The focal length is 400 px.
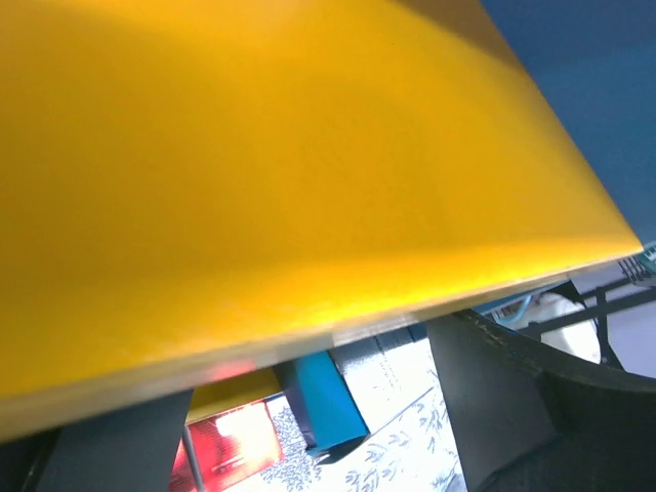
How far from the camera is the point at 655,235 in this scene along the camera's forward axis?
116mm

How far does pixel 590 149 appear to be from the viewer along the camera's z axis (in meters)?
0.123

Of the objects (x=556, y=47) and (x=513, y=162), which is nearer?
(x=513, y=162)

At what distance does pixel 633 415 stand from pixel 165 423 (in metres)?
0.105

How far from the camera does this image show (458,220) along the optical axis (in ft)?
0.194

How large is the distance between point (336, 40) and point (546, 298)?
19.86 inches

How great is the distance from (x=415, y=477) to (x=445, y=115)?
383 mm

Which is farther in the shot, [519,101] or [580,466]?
[519,101]

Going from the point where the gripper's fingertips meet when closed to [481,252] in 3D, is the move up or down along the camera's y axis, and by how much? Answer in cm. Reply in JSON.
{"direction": "up", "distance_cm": 1.8}

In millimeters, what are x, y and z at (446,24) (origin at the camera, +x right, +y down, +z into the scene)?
(32, -57, 101)

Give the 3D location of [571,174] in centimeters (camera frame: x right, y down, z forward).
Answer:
(6.7, -2.0, 10.6)

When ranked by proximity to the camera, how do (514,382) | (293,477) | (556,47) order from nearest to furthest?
(514,382) → (556,47) → (293,477)

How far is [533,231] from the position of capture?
74 mm

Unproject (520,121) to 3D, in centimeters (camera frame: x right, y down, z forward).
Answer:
(5.0, -3.2, 10.1)

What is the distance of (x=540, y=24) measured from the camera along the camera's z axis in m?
0.128

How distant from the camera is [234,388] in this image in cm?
16.8

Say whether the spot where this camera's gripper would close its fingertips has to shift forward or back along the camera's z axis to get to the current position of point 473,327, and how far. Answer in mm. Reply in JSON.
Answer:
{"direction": "back", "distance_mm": 45}

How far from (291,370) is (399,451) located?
258mm

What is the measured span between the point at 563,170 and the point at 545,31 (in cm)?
5.6

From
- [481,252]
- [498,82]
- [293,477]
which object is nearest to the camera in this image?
[481,252]

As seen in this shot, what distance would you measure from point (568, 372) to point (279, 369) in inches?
4.95

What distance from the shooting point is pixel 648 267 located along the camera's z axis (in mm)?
351

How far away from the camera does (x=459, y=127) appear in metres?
0.075

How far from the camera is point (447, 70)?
86mm

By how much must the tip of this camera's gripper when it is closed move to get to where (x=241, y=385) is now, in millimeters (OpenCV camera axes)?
(-32, 40, 21)

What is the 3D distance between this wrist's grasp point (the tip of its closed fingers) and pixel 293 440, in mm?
217

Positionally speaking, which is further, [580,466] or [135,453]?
[135,453]
